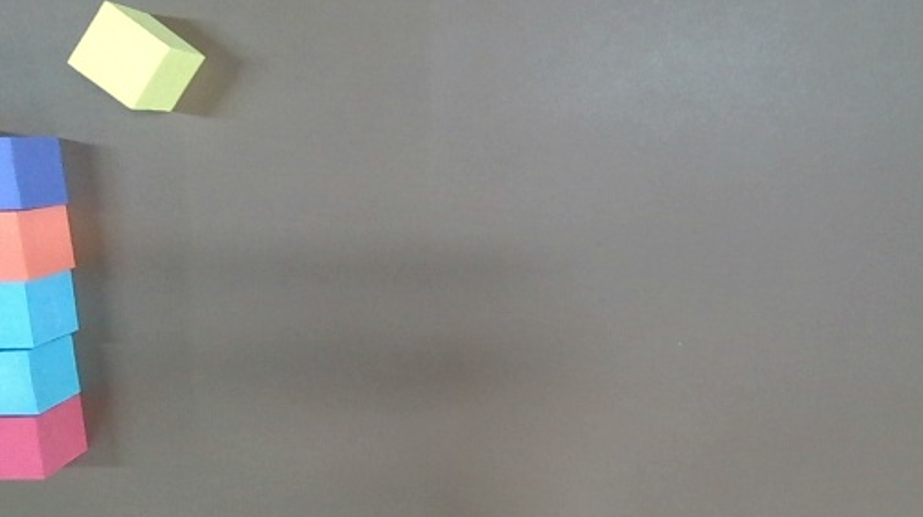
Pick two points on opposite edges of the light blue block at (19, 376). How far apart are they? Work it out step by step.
Physical size ~ 5.6 cm
Opposite edges: (16, 351), (25, 412)
Apparent size = sqrt((25 - 16)**2 + (412 - 351)**2) = 62 px
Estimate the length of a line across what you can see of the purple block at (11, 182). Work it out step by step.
Physical size ~ 5.9 cm
Opposite edges: (11, 138), (11, 209)
Apparent size = 209 - 138 = 71 px
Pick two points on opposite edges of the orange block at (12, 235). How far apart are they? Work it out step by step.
Physical size ~ 5.8 cm
Opposite edges: (11, 211), (16, 279)
Apparent size = sqrt((16 - 11)**2 + (279 - 211)**2) = 68 px
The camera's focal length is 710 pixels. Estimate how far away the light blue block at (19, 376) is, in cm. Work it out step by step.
Depth = focal length * physical size / apparent size = 710 * 5.6 / 62 = 64.1 cm
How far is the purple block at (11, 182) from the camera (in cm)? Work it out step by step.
Depth = focal length * physical size / apparent size = 710 * 5.9 / 71 = 59.0 cm
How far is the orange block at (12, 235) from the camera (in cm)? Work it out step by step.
Depth = focal length * physical size / apparent size = 710 * 5.8 / 68 = 60.6 cm
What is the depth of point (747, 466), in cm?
69.1
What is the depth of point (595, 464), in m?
0.693
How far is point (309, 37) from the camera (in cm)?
61.9
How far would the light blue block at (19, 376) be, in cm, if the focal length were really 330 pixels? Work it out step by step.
Depth = focal length * physical size / apparent size = 330 * 5.6 / 62 = 29.8 cm
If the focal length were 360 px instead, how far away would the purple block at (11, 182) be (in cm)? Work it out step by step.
Depth = focal length * physical size / apparent size = 360 * 5.9 / 71 = 29.9 cm
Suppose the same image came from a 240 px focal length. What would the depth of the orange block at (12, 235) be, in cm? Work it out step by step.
Depth = focal length * physical size / apparent size = 240 * 5.8 / 68 = 20.5 cm
